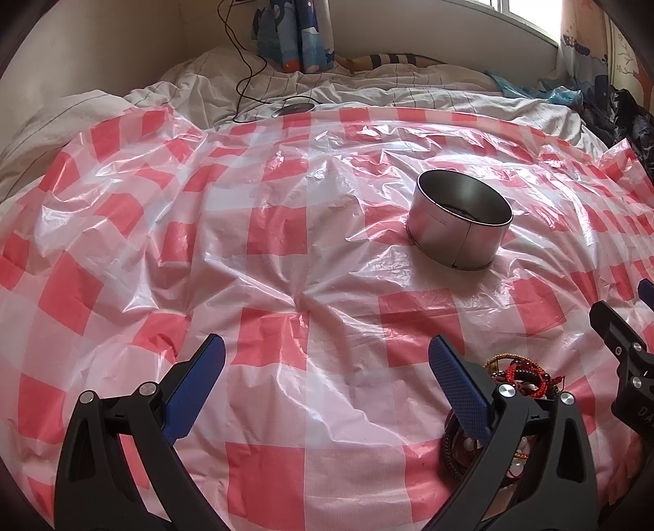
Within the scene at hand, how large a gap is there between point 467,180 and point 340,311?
7.74 inches

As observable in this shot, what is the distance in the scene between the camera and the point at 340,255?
0.697 ft

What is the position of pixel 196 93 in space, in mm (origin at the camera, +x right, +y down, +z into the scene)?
(-325, -438, 465)

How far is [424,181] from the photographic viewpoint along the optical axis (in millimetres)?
226

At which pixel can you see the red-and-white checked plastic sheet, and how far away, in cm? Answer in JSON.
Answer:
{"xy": [277, 261], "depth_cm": 22.0}

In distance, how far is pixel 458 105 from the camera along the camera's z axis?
50.2 cm

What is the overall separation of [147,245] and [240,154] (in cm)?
21.6

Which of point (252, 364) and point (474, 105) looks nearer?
point (252, 364)

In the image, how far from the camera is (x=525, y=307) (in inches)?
6.22

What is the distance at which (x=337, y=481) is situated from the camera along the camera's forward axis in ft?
0.323

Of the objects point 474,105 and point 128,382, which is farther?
point 474,105

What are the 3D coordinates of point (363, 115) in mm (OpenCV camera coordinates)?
(76, -291, 423)

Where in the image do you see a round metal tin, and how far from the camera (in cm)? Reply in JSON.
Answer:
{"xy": [461, 222], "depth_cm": 17.3}

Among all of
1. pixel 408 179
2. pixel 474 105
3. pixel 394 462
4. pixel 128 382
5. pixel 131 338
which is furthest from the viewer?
pixel 474 105

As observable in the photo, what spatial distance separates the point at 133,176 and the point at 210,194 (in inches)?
4.93

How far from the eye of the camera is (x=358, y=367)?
0.523 feet

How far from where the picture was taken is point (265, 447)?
115 millimetres

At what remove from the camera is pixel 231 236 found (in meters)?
0.226

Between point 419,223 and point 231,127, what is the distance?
477 mm
